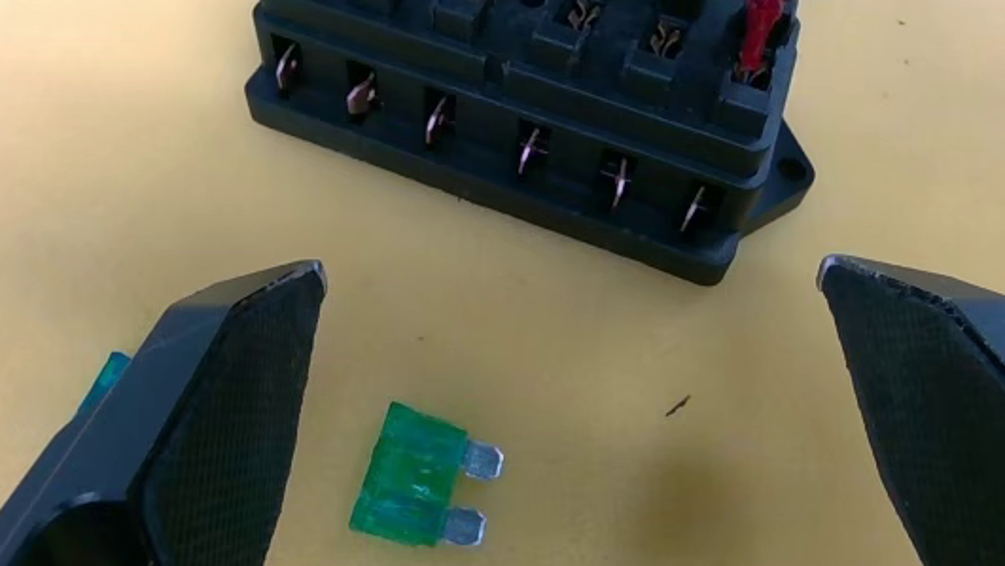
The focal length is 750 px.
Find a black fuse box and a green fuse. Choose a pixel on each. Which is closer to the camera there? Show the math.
Black fuse box: at (521, 120), depth: about 13.1 cm
Green fuse: at (421, 474), depth: about 10.7 cm
Depths: 10.7 < 13.1
Closer: green fuse
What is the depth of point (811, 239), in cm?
13.9
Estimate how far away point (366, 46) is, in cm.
13.6
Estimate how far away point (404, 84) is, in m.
0.136
